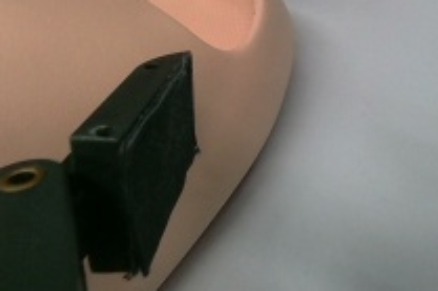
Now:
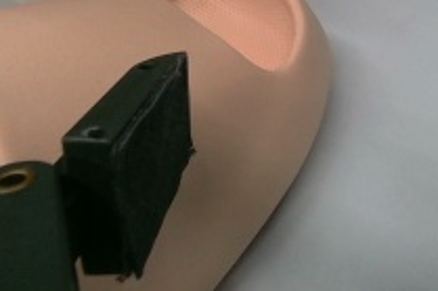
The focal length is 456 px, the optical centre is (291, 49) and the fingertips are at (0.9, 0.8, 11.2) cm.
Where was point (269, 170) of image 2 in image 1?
[229, 151]
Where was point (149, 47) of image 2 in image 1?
[95, 30]
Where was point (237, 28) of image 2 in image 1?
[199, 9]
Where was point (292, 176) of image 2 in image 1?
[253, 157]
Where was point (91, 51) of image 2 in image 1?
[29, 34]
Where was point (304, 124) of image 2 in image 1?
[264, 105]
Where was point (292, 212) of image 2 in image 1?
[254, 192]
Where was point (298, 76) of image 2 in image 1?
[256, 56]
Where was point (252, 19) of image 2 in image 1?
[214, 0]
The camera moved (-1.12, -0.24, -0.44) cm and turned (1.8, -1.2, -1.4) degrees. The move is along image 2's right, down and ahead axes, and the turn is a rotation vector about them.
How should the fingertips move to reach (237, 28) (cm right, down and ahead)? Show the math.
Same point in image 1: (199, 9)
Lens distortion: small
Corrected for the turn = (199, 9) rotated by (-1.8, 1.2, 1.4) degrees = (210, 21)
Disparity in x = 210 - 237 = -27 px
Pixels from centre = 210 - 291 = -81 px
Depth = (focal length * move right - pixels from centre * move ahead) / disparity = (456 * (-1.12) - (-81) * (-0.44)) / (-27) = (-510.72 - 35.64) / (-27) = -546.36 / (-27) = 20.2 cm
Right of the camera = (x - centre x) * depth / focal length = (237 - 291) * 20.2 / 456 = -2.4 cm
Down from the camera = (y - centre y) * depth / focal length = (28 - 49) * 20.2 / 456 = -0.9 cm
Offset = (right, down, depth) - fingertips = (-2.4, -0.9, 20.2) - (0.9, 0.8, 11.2) = (-3.3, -1.7, 9.0) cm
Would the fingertips close on that exact spot? no
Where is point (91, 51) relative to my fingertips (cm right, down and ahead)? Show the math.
Same point in image 1: (29, 34)
Lens distortion: small
Corrected for the turn = (29, 34) rotated by (-1.8, 1.2, 1.4) degrees = (42, 42)
Disparity in x = 42 - 91 = -49 px
Pixels from centre = 42 - 291 = -249 px
Depth = (focal length * move right - pixels from centre * move ahead) / disparity = (456 * (-1.12) - (-249) * (-0.44)) / (-49) = (-510.72 - 109.56) / (-49) = -620.28 / (-49) = 12.7 cm
Right of the camera = (x - centre x) * depth / focal length = (91 - 291) * 12.7 / 456 = -5.6 cm
Down from the camera = (y - centre y) * depth / focal length = (51 - 49) * 12.7 / 456 = 0.1 cm
Offset = (right, down, depth) - fingertips = (-5.6, 0.1, 12.7) - (0.9, 0.8, 11.2) = (-6.5, -0.7, 1.5) cm
Would the fingertips close on that exact spot? no
